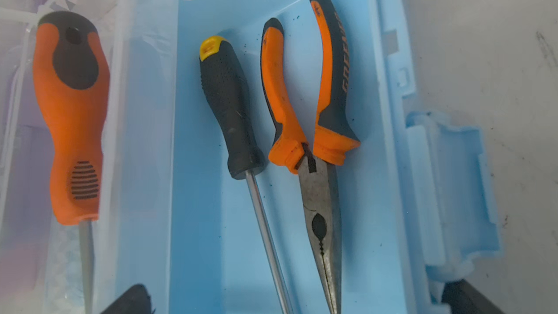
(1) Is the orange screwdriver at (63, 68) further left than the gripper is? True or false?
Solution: true
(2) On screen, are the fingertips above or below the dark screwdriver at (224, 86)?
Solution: below
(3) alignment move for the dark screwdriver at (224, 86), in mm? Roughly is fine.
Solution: left 31 mm, up 22 mm
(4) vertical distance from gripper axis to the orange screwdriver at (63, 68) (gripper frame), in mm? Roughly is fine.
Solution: up 46 mm
